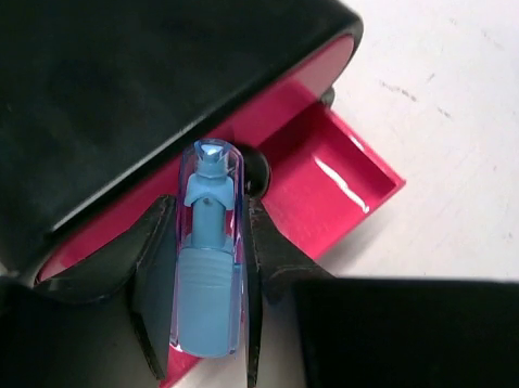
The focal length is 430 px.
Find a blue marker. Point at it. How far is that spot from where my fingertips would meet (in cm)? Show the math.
Where the fingertips would meet: at (211, 207), depth ≈ 14.9 cm
Blue marker: at (209, 260), depth ≈ 13.2 cm
Forward = object depth - fingertip depth = 13.2 - 14.9 = -1.7 cm
Right of the fingertips ≈ 0.0 cm
Down from the fingertips ≈ 1.5 cm
Straight-line distance = √(forward² + right² + down²) = √((-1.7)² + 0.0² + 1.5²) = 2.3 cm
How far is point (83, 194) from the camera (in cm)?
15.5
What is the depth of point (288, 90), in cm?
19.3
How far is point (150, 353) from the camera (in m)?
0.094
